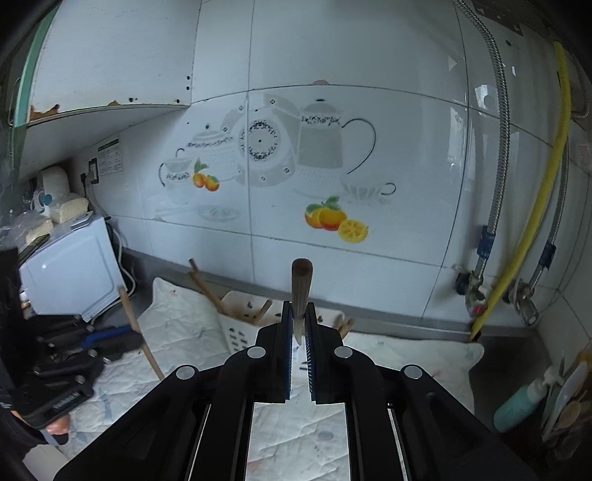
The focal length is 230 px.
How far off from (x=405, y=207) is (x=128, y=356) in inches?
23.82

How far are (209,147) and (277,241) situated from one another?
20.8 cm

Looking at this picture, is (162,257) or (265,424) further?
(162,257)

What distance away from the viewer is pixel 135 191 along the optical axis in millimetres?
464

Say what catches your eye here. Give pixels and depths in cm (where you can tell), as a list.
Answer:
- yellow hose (537, 207)
- teal pump bottle (518, 407)
- white appliance (70, 274)
- basket (237, 329): 33.5 cm

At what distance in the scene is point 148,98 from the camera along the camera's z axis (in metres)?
0.234

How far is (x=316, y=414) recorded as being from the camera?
308 millimetres

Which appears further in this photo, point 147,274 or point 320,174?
point 147,274

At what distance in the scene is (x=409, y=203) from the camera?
11.44 inches

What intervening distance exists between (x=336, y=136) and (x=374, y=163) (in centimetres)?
6.4

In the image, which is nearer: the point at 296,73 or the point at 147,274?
the point at 296,73

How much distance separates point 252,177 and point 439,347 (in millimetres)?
444

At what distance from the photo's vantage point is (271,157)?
32.8 centimetres

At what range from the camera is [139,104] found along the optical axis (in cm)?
22.2

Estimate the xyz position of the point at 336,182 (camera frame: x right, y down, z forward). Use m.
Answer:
(0.059, -0.100, 0.314)

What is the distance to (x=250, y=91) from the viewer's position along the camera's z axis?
0.942 ft

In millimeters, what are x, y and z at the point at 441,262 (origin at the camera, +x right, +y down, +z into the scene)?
(232, 17, 307)

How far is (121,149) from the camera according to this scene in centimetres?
42.2
